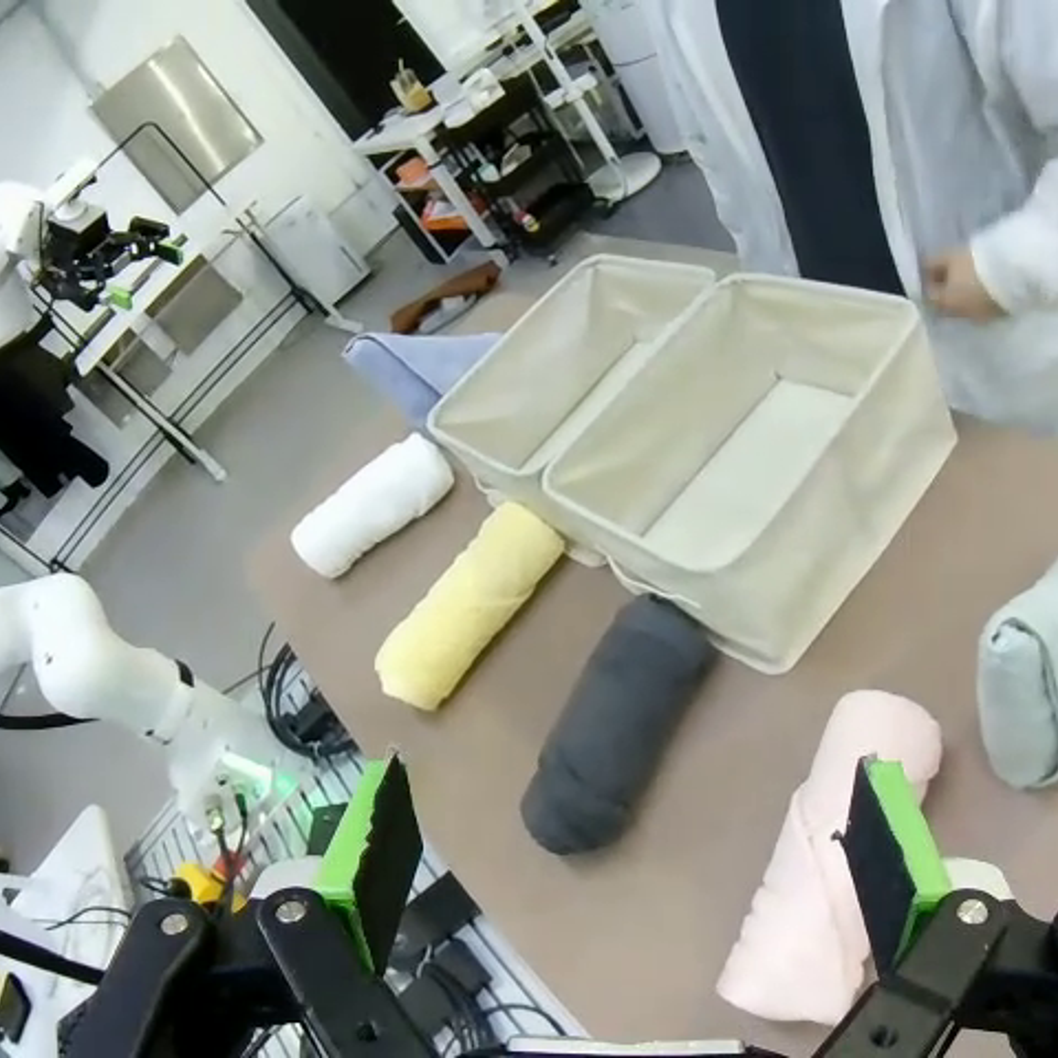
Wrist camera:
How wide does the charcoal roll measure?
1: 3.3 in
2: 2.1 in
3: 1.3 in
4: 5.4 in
1: 3.3 in

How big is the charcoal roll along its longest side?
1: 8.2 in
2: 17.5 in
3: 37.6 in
1: 8.2 in

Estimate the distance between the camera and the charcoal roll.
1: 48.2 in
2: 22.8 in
2: 22.8 in

